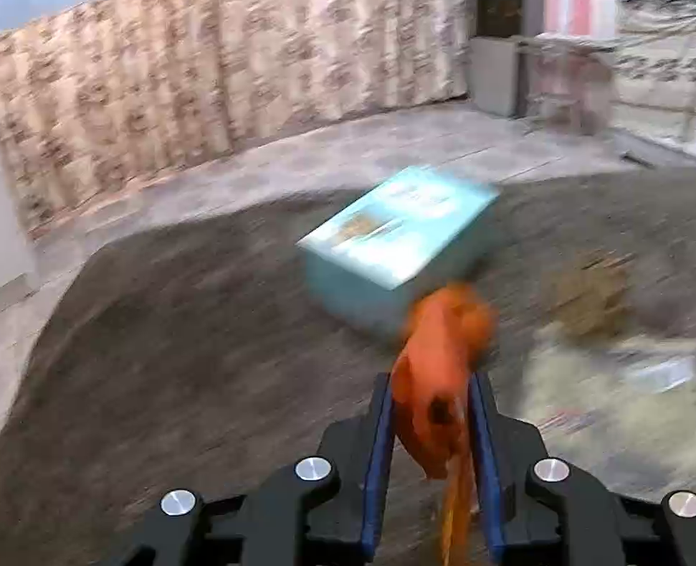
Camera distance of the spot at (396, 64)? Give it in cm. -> 248.4 cm
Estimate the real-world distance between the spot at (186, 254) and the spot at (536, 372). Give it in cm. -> 26.5 cm
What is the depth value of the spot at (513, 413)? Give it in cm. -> 19.9 cm
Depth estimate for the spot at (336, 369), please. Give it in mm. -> 237 mm
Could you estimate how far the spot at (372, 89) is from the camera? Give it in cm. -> 250.7 cm
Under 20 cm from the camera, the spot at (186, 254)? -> No
